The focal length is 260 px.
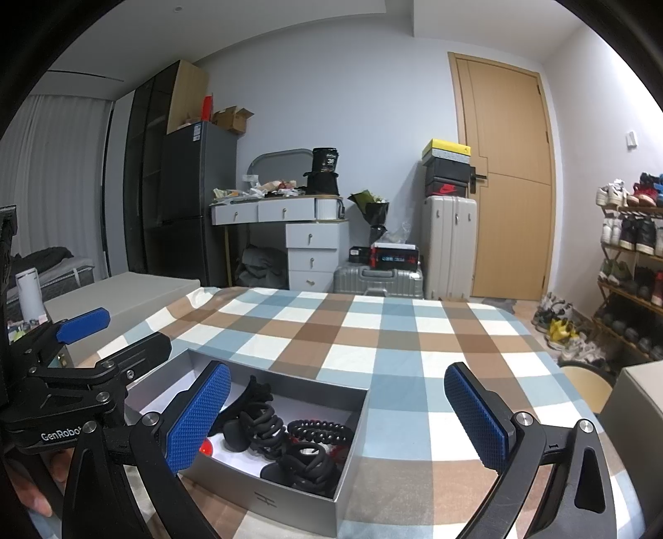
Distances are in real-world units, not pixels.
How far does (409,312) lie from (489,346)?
17.5cm

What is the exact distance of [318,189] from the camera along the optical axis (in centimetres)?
156.5

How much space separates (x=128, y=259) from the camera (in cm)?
213.3

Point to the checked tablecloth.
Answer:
(373,332)

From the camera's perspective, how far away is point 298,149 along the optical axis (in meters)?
1.858

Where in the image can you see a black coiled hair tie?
[321, 430]

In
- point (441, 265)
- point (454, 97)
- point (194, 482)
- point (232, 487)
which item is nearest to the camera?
point (232, 487)

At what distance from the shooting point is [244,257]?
185.5cm

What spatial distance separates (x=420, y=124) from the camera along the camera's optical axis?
5.400ft

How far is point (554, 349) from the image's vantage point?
0.916m

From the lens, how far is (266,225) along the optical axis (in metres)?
2.068

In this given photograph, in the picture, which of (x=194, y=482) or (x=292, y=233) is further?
(x=292, y=233)

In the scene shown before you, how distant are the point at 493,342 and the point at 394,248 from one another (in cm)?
93.8

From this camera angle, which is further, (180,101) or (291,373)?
(180,101)

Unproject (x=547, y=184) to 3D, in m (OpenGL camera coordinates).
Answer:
(1.756, 0.743, -1.458)

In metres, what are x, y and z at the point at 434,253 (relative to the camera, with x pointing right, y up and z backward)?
(0.578, 0.094, -1.357)

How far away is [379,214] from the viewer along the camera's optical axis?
5.521ft

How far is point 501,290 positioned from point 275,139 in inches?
88.12

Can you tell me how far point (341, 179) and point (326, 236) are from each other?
607mm
